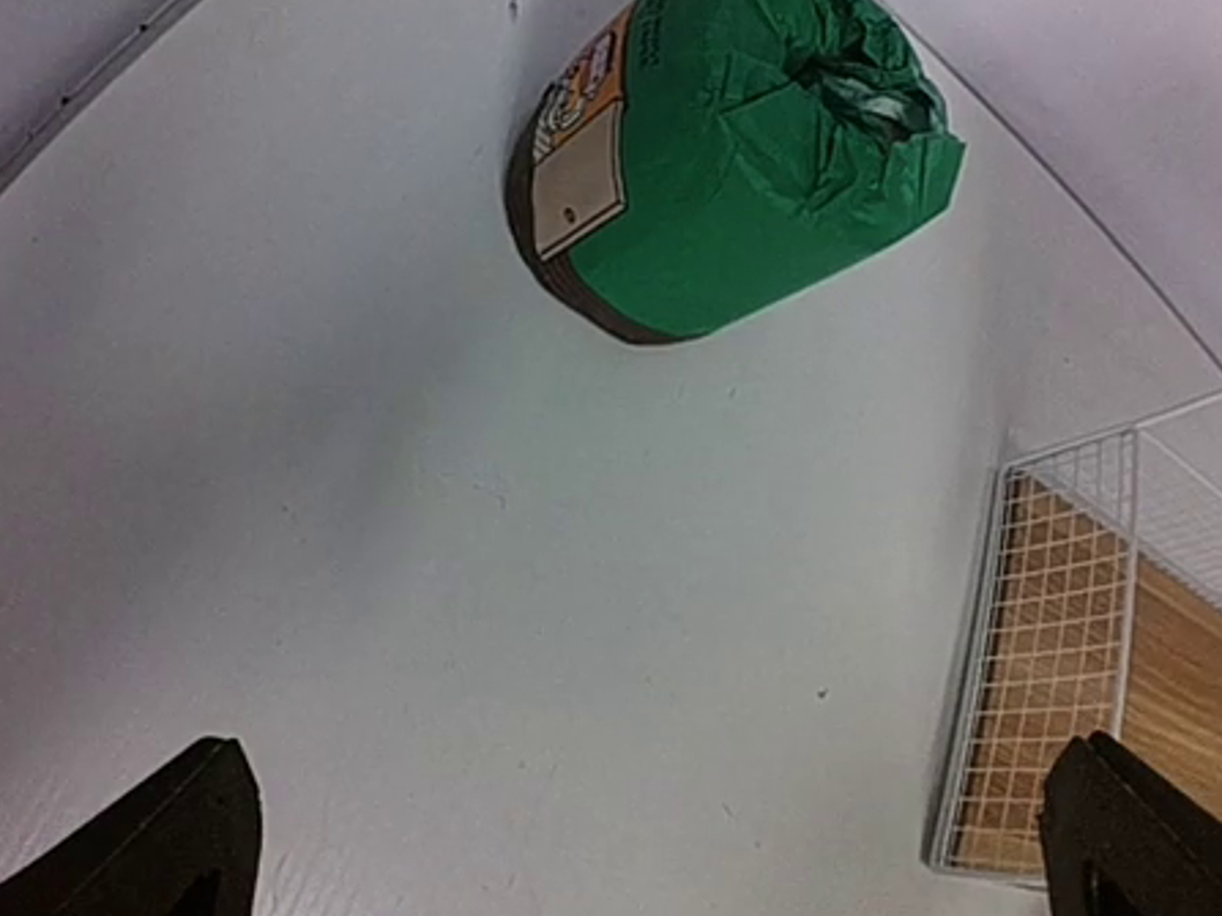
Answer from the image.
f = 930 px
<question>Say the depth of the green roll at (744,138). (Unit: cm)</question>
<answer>24.9 cm</answer>
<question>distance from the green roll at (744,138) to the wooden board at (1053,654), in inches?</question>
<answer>12.0 in</answer>
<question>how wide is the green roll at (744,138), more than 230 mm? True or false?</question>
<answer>False</answer>
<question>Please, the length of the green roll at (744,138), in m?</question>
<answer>0.150 m</answer>
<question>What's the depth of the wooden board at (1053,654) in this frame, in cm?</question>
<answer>39.8 cm</answer>
